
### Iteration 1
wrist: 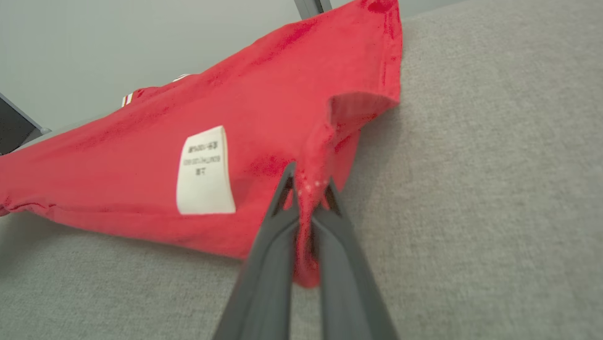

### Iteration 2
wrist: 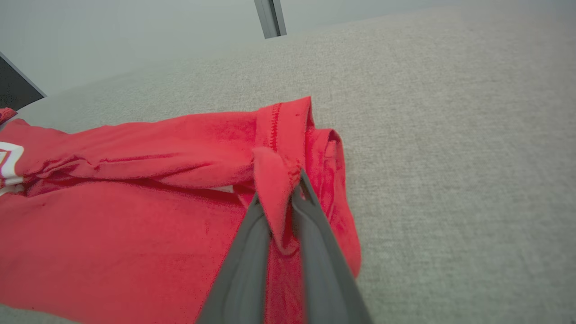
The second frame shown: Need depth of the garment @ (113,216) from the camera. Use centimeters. Approximately 14 centimetres.
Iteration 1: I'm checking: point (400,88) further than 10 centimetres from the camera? yes
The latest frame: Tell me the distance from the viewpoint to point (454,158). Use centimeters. I'd estimate 13 centimetres.
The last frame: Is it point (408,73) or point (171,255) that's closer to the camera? Point (171,255), it seems.
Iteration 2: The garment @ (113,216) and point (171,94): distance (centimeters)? They're about 17 centimetres apart.
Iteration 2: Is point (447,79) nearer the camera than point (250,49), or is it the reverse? The closer one is point (447,79).
